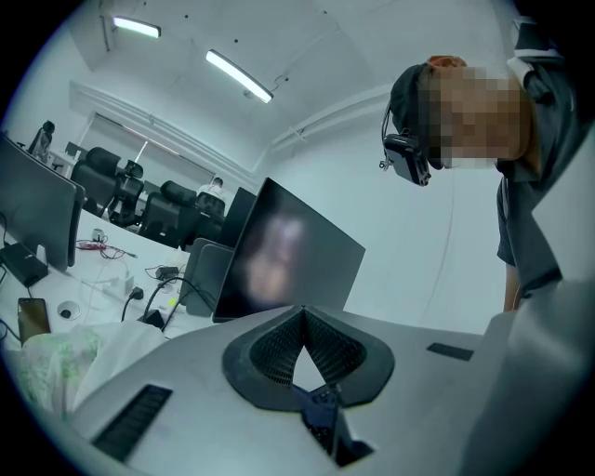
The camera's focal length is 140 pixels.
1. Give me the range from the camera to the spot at pixel [180, 210]. I need it in m.
That's 1.026 m.
2. What's the camera's distance to the spot at pixel [375, 283], in m?
0.893 m from the camera.
3. closer one? the spot at pixel [377, 315] / the spot at pixel [391, 232]
The closer one is the spot at pixel [377, 315].
4. Which is farther from the spot the photo was taken from, the spot at pixel [294, 132] or the spot at pixel [203, 228]?
The spot at pixel [294, 132] lies farther out.
5. What distance separates the spot at pixel [279, 113] from the camera, in m?
About 1.972 m.
6. The spot at pixel [391, 232] to the spot at pixel [375, 283], how far, in m?
Approximately 0.389 m.
